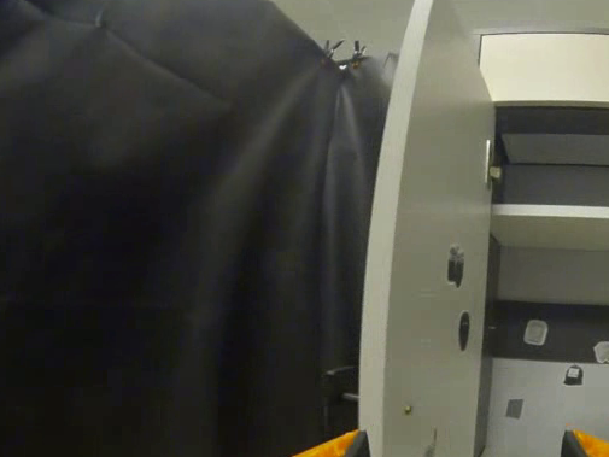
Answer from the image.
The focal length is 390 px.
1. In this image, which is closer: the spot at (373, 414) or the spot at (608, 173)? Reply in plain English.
The nearer one is the spot at (373, 414).
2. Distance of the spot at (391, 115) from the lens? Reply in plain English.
Approximately 22.5 cm.
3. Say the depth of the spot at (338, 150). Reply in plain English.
It's 98.2 cm away.
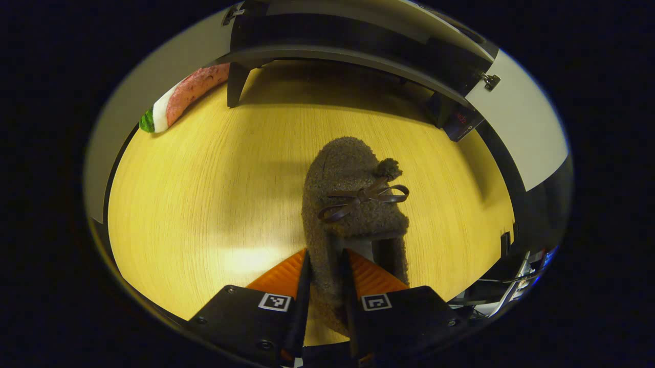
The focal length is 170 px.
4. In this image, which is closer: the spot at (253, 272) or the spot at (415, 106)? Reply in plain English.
The nearer one is the spot at (253, 272).
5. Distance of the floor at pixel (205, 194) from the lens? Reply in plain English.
Approximately 15.5 cm.
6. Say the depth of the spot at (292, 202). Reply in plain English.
It's 17.1 cm away.
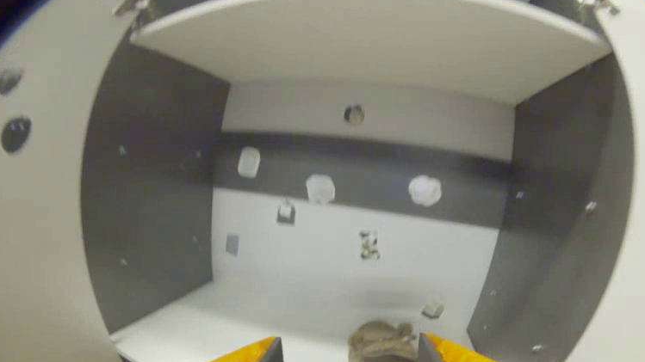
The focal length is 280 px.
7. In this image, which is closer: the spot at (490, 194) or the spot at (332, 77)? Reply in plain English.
The nearer one is the spot at (490, 194).
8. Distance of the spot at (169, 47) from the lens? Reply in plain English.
Approximately 29.0 cm.
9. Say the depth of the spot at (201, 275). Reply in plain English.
It's 45.5 cm away.
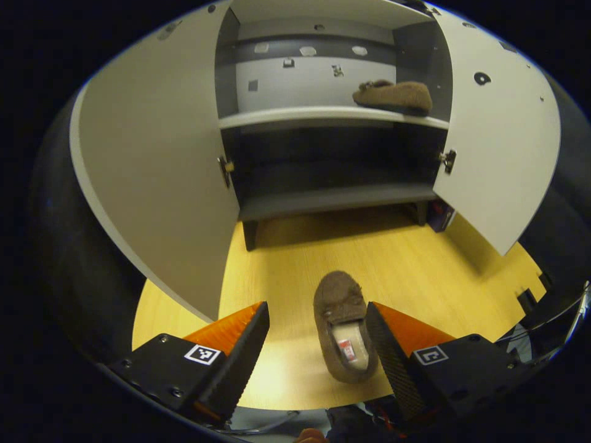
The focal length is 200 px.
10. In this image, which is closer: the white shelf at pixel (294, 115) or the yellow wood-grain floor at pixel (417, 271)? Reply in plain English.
The nearer one is the white shelf.
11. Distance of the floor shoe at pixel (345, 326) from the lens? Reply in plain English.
Approximately 23.4 cm.
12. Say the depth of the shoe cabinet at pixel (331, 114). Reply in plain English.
It's 27.9 cm away.
